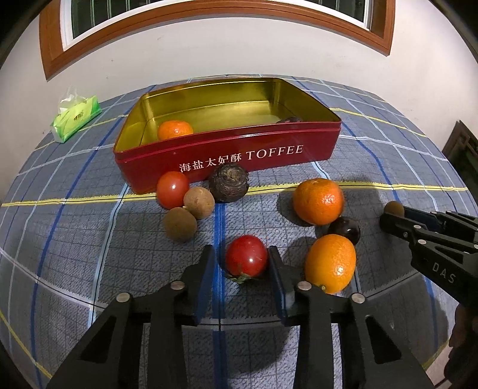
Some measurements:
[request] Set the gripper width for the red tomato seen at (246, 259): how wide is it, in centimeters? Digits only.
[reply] 2.7
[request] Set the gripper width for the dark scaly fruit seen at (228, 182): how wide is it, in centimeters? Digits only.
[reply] 3.3
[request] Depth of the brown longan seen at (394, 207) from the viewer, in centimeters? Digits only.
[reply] 13.4
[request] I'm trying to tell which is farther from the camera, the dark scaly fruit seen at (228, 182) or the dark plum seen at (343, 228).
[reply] dark scaly fruit
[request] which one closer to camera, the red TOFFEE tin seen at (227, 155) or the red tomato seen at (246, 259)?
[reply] red tomato
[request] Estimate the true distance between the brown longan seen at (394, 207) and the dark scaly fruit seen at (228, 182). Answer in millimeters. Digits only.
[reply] 162
